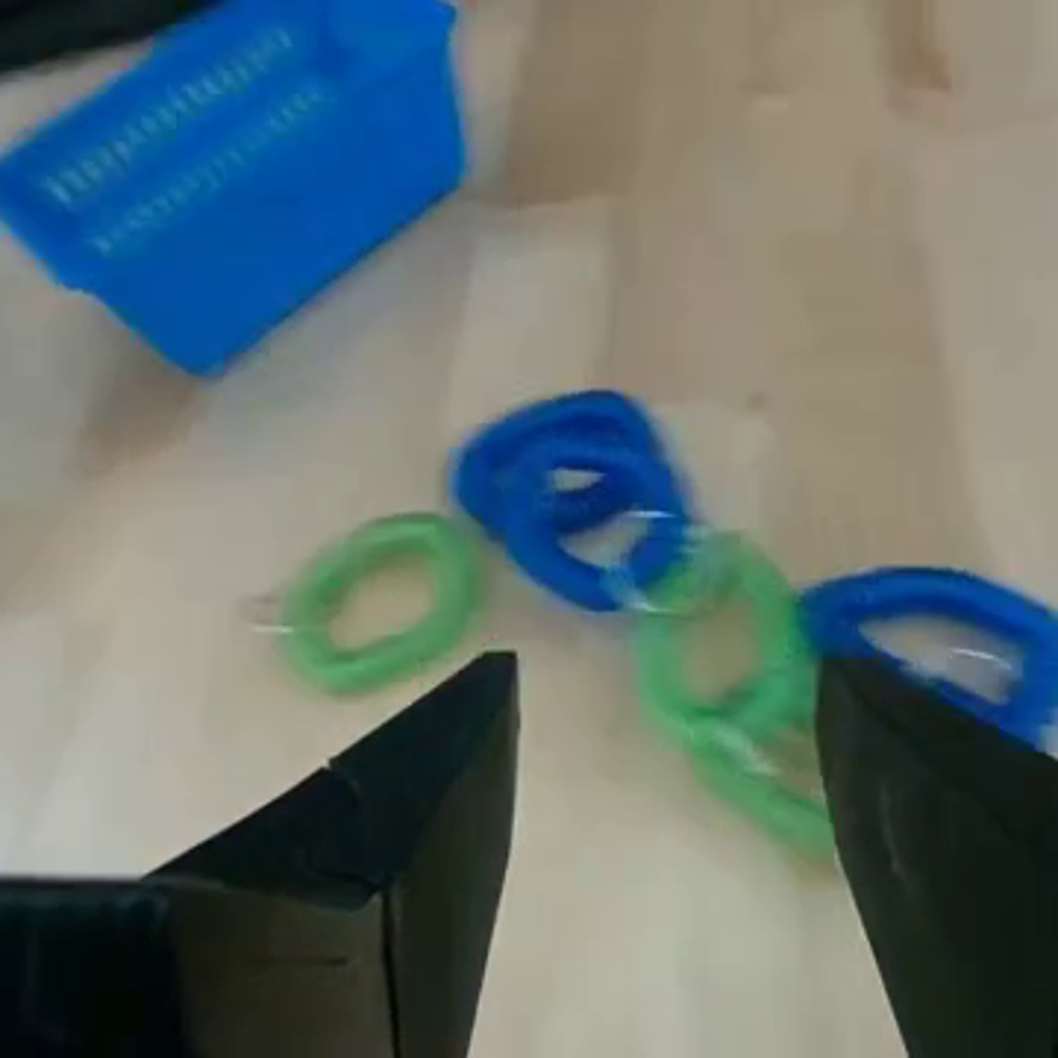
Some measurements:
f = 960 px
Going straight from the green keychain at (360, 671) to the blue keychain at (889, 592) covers 13 cm.
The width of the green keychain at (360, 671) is 5 cm.
